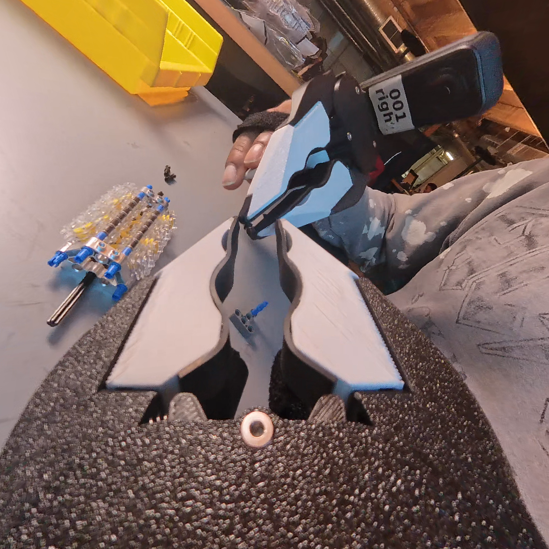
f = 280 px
In camera coordinates, the surface at (463,215) has a depth of 13.8 inches.
Of the surface at (423,329) and the surface at (396,388), the camera is closer to the surface at (396,388).
The image puts the surface at (70,77) at a depth of 10.1 inches.
Depth comparison of the surface at (471,347) and the surface at (97,387): the farther is the surface at (471,347).
The surface at (91,112) is at a depth of 9.9 inches.
